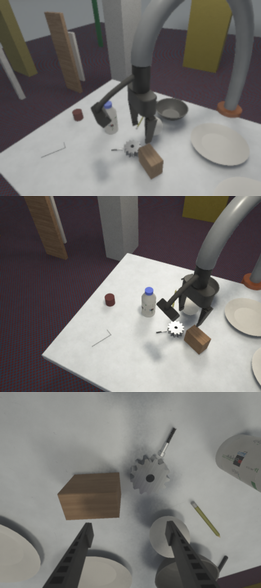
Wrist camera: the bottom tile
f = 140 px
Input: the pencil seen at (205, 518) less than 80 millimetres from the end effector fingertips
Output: no
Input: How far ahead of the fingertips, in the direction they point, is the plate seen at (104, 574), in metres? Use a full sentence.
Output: The remaining forward travel before the fingers are even with the plate seen at (104, 574) is 0.09 metres.
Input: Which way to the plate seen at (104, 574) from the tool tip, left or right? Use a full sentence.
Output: For alignment with the plate seen at (104, 574), the direction of travel is left.
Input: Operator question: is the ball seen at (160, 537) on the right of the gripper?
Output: yes
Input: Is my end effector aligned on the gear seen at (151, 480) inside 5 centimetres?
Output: yes
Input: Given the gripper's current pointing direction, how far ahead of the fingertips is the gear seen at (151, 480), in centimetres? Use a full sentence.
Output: Along the tool axis, the gear seen at (151, 480) sits beyond the tool tip by 9 centimetres.
